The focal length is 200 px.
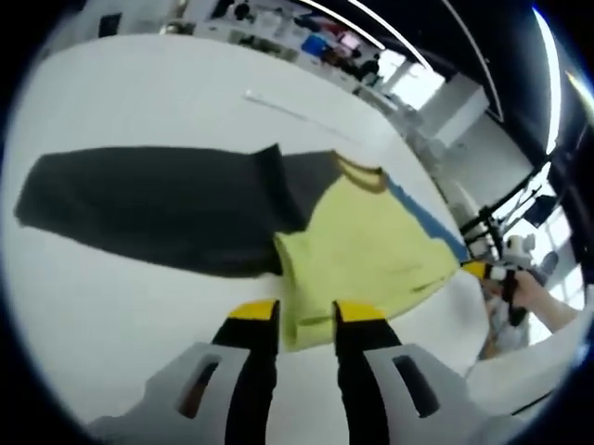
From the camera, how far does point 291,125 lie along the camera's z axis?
31.0 centimetres

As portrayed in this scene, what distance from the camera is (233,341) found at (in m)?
0.068

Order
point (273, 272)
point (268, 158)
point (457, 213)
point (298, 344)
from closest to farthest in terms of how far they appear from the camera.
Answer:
1. point (298, 344)
2. point (273, 272)
3. point (268, 158)
4. point (457, 213)

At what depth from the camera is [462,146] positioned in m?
3.295

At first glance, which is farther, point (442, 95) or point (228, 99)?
point (442, 95)

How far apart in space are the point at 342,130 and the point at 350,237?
301mm

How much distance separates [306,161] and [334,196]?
6.2 cm

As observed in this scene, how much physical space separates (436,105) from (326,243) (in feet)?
15.758

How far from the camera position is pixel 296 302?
125 mm

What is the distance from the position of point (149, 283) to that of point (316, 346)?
0.433 ft

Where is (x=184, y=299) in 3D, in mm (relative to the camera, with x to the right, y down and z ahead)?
(-80, 55, 105)

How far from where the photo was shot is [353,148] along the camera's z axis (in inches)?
15.22

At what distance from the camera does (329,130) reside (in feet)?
1.260

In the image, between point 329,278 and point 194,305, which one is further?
point 329,278

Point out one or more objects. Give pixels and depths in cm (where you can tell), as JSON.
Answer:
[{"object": "brown collar", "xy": [364, 175], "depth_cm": 32.7}, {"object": "broad white bench", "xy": [121, 306]}]

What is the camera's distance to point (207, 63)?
1.072ft

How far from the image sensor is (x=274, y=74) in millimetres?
465

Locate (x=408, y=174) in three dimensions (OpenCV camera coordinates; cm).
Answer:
(30.6, -12.6, 51.5)
